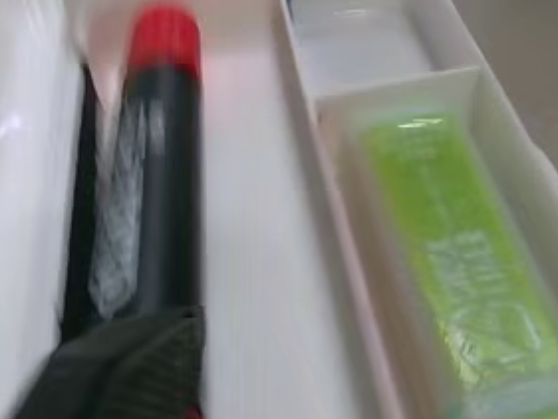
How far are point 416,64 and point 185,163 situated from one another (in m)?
0.06

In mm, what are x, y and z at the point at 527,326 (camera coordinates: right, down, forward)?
(34, 16, 105)

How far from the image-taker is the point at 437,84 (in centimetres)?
14.9

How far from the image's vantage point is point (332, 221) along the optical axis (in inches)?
5.52

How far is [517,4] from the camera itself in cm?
18.7

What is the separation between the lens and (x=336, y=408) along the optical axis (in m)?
0.12

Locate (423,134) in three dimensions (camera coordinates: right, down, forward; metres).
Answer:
(0.026, -0.013, 0.138)

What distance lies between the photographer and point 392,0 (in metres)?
0.19

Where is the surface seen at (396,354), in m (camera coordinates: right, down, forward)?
(0.017, 0.021, 0.114)

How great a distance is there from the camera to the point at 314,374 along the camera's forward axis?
123 millimetres

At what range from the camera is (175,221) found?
0.14 metres

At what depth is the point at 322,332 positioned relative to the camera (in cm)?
12.9

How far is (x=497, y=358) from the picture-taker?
0.10m
